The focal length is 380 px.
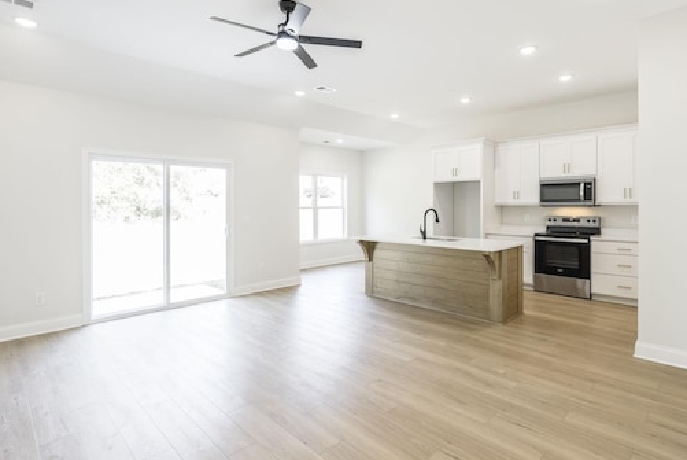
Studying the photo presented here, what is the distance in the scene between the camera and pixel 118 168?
15.8ft

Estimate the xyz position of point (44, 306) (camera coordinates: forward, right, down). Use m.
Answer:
(4.34, -3.26, 0.83)

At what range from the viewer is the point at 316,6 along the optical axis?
9.84 feet

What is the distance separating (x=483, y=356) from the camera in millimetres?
3439

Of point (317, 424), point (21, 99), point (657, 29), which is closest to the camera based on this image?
point (317, 424)

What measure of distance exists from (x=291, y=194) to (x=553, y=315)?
425 centimetres

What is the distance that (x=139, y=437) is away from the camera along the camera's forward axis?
2401 millimetres

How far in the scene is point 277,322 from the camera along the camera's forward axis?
4584mm

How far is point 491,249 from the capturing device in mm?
4241

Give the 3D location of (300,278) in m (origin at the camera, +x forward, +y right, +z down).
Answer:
(7.05, -0.76, 0.85)

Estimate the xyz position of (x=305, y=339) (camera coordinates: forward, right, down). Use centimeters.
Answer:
(396, -38, 110)

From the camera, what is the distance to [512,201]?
6225mm

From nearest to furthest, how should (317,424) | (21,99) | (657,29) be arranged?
(317,424) < (657,29) < (21,99)

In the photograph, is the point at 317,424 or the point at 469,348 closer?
the point at 317,424

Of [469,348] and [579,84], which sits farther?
[579,84]

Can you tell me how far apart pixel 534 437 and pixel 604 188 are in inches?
169

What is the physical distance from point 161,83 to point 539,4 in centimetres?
405

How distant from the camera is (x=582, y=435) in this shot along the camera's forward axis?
227cm

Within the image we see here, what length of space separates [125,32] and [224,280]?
3539 mm

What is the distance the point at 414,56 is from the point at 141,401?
4.02m

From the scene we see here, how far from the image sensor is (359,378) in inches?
121

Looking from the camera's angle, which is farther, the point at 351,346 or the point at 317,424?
the point at 351,346

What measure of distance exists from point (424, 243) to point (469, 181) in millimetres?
2982
